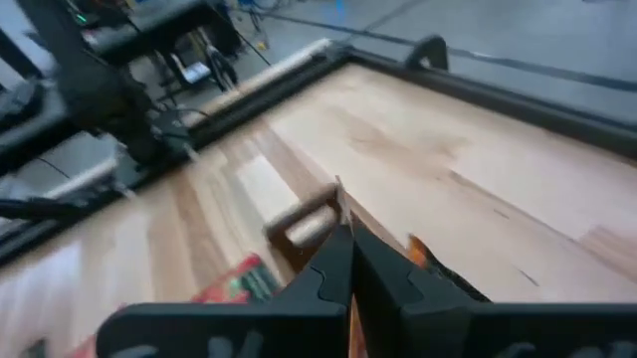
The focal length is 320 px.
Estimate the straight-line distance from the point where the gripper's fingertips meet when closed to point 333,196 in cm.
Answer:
14.1

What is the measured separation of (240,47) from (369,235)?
3.814 metres

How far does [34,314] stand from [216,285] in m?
0.235

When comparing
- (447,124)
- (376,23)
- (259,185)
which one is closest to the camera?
(447,124)

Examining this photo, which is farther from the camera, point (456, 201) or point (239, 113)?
point (239, 113)

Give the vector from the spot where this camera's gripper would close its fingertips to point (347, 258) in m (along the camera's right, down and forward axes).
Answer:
(-0.004, 0.000, -0.030)

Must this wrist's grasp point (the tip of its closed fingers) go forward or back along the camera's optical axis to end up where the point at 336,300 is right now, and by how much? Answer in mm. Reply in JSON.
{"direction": "back", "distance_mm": 51}

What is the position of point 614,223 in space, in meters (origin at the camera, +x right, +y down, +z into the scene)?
(0.208, 0.030, 0.225)

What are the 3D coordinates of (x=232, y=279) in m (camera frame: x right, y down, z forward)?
(-0.080, 0.091, 0.296)

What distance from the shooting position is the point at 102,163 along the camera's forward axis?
23.48 inches

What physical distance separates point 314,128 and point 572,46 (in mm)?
2173

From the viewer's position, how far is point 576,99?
154.4 cm

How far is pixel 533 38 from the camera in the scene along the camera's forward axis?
2.060 m

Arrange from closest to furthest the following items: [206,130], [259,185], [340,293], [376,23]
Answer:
[340,293], [259,185], [206,130], [376,23]

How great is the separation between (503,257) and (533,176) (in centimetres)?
8.7

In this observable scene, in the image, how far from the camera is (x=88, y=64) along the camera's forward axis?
1.303 ft

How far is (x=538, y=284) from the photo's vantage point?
0.213 m

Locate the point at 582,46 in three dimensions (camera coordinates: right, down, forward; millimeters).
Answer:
(1503, -773, 1825)

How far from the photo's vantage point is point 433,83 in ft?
1.360

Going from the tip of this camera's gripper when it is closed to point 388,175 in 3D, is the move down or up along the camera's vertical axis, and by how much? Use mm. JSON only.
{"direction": "up", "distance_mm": 25}

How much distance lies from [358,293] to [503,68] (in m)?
2.272

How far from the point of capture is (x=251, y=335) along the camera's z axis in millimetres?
36

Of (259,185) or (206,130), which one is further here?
(206,130)

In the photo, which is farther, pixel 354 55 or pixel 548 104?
pixel 354 55

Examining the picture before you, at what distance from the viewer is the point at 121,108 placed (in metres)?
0.422

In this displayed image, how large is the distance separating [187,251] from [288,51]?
3.254 meters

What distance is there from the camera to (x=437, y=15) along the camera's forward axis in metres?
2.820
